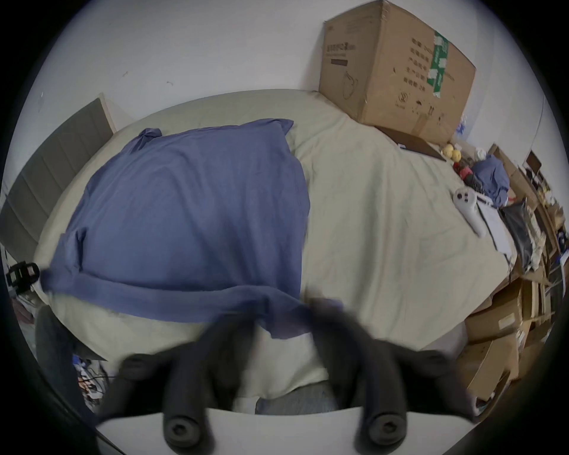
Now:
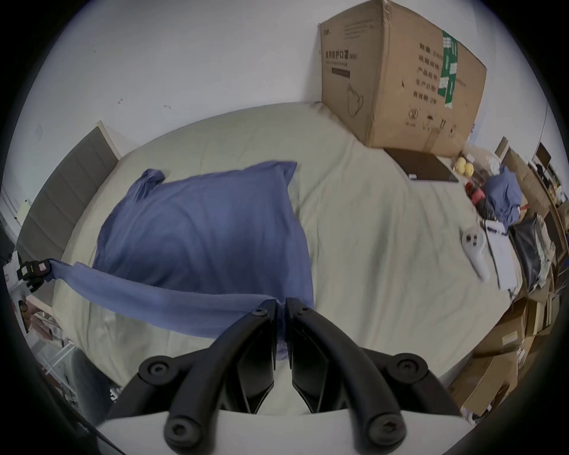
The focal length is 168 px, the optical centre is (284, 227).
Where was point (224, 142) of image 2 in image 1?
[224, 110]
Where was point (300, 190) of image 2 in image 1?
[295, 139]
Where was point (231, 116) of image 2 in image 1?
[231, 95]
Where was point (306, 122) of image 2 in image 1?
[302, 101]
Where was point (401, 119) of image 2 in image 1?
[392, 101]
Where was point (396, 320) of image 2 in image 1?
[403, 252]
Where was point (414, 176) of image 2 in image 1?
[403, 146]
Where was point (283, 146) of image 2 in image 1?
[280, 113]
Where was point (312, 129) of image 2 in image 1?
[308, 106]
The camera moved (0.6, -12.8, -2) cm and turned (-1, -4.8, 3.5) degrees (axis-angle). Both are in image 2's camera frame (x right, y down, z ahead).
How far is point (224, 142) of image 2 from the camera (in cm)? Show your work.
In image 1: (224, 110)
Lens distortion: too large to triangulate
Depth by eye ≈ 54.1 cm
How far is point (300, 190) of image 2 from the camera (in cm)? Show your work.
In image 1: (295, 139)
Lens distortion: too large to triangulate
Depth by eye ≈ 36.4 cm
